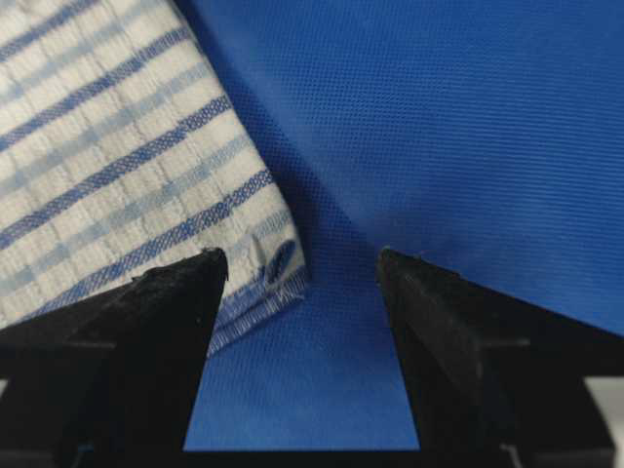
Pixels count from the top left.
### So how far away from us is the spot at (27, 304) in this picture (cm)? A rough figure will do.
~19cm

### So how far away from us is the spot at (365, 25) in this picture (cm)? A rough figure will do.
~20cm

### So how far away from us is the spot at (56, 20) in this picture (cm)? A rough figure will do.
~19cm

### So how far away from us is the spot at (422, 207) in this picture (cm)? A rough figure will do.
~19cm

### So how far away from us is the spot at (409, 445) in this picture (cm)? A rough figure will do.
~18cm

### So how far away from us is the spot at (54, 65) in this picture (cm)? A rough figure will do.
~19cm

